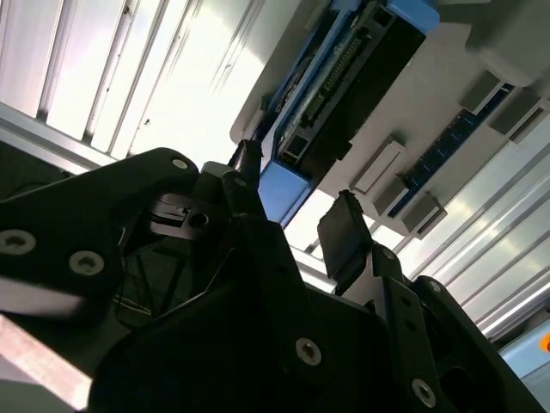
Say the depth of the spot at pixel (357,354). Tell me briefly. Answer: Depth: 7.8 cm.
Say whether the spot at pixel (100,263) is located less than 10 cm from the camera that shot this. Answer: Yes
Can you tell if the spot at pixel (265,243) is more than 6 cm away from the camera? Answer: Yes
